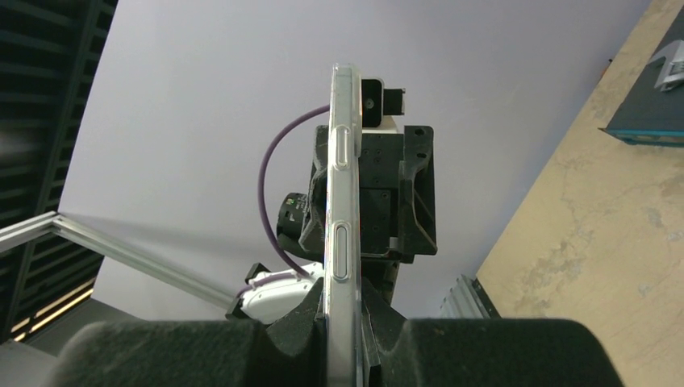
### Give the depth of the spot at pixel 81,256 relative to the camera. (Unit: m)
It's about 2.998 m away.

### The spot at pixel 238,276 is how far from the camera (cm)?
Around 84.0 cm.

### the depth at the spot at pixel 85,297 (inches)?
Maybe 126.0 in.

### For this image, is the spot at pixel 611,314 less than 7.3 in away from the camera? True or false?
false

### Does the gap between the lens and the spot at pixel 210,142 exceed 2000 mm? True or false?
false

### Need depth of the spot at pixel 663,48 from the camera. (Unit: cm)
Looks like 45.4 cm.

